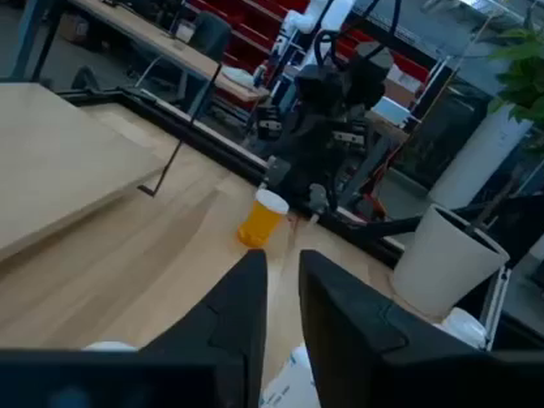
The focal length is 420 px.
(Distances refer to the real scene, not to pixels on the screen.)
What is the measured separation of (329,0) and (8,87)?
92.10 inches

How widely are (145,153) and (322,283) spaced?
45.2 centimetres

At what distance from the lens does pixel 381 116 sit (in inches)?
99.76

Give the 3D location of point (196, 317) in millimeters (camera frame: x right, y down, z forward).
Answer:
(-13, 19, 69)

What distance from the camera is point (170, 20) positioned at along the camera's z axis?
2.896 m

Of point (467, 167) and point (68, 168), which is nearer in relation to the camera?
point (68, 168)

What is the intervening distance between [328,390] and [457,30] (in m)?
5.084

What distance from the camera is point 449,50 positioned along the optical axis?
4.458m

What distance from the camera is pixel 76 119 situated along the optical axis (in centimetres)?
47.9

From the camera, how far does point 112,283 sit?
34.8 centimetres

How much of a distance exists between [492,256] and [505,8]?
452.9 cm

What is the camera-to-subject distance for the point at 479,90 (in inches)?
166.52

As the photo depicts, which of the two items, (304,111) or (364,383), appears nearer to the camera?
(364,383)

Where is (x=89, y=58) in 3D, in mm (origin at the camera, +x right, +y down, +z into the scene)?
(-1851, -1479, 4150)

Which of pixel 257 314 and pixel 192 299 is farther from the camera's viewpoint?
pixel 192 299

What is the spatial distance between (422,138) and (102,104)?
4065 mm

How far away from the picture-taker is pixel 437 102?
13.881 ft

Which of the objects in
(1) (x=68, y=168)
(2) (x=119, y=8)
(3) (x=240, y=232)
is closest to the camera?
(1) (x=68, y=168)

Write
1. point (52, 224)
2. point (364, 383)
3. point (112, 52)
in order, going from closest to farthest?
point (364, 383)
point (52, 224)
point (112, 52)

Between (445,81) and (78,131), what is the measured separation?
4621 mm

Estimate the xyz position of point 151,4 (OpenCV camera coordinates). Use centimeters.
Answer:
(-76.6, -127.1, 262.7)

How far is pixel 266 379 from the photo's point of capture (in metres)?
0.351

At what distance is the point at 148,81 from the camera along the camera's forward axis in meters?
3.745
